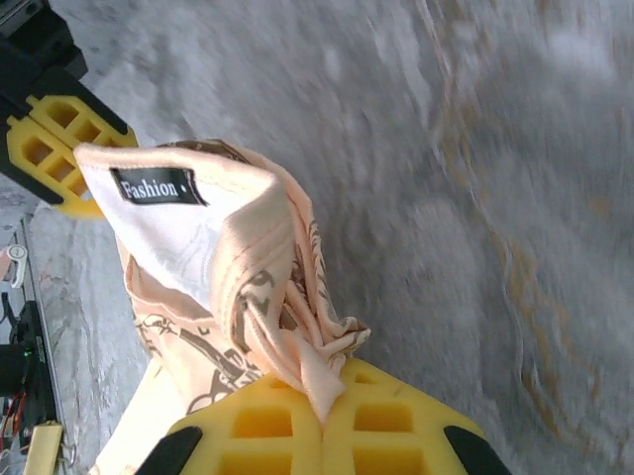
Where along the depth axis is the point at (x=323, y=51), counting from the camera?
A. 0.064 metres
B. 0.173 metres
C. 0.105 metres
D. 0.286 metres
D
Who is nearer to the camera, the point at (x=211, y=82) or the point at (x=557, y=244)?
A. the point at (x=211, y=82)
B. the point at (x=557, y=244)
B
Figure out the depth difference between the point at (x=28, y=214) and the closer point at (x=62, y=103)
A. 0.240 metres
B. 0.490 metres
B
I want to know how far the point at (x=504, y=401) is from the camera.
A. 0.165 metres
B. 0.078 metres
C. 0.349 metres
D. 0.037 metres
A
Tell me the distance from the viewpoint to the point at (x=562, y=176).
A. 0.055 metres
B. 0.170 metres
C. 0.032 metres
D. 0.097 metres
B
